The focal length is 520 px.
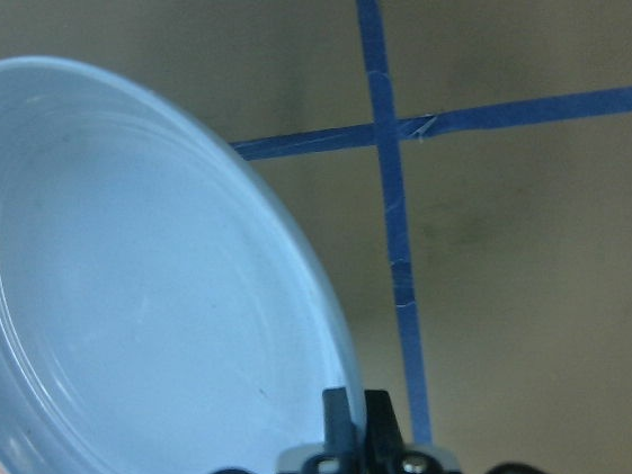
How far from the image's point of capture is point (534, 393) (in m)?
0.25

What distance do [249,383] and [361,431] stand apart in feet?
0.19

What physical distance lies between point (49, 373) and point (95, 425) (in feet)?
0.09

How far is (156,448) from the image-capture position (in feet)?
0.69

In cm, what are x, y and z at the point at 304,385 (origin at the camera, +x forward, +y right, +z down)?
(16.9, -0.4, 4.8)

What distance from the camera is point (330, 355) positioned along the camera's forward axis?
0.16 metres

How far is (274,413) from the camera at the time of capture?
0.18 meters

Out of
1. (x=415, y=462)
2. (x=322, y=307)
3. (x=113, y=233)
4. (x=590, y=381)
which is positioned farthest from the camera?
(x=590, y=381)

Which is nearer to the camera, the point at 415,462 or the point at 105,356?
the point at 415,462

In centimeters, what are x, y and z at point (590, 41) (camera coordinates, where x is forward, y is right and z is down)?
(20.4, 10.8, -7.7)

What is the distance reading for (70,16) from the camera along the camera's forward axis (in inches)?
10.41

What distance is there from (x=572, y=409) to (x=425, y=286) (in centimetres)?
9.0

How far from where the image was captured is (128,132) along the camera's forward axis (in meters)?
0.17

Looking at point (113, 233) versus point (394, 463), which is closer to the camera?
point (394, 463)

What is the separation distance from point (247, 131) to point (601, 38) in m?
0.16

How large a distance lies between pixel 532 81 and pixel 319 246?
12.0 cm

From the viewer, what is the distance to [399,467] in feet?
0.37

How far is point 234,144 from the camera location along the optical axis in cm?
25.8

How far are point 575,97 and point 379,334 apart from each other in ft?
0.45

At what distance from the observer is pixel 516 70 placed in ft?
0.70

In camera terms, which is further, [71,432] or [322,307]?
[71,432]

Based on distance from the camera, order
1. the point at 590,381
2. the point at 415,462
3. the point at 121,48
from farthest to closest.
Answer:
the point at 121,48 → the point at 590,381 → the point at 415,462

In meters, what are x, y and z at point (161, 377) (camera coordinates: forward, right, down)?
(0.197, -0.058, 0.053)
